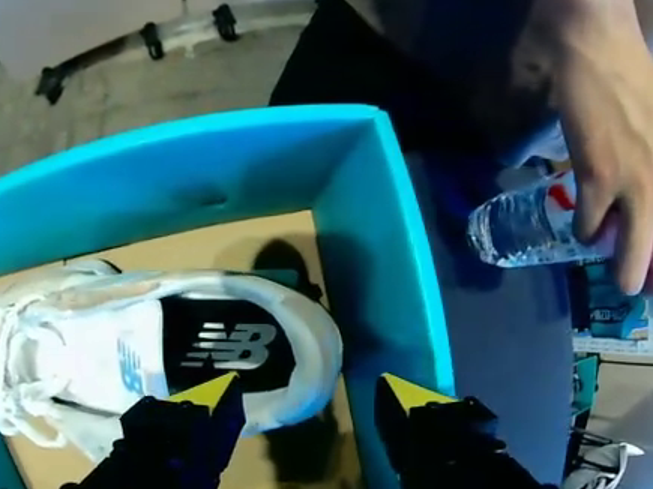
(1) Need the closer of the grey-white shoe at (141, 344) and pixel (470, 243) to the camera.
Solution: The grey-white shoe at (141, 344).
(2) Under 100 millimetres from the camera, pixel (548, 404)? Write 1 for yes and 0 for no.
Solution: 0
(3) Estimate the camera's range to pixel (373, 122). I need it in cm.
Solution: 12.3 centimetres.
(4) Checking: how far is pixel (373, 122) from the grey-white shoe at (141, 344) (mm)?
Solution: 139 millimetres.
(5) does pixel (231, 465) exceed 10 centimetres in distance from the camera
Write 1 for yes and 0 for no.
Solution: 1
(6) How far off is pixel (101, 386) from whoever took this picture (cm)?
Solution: 11.4 centimetres.
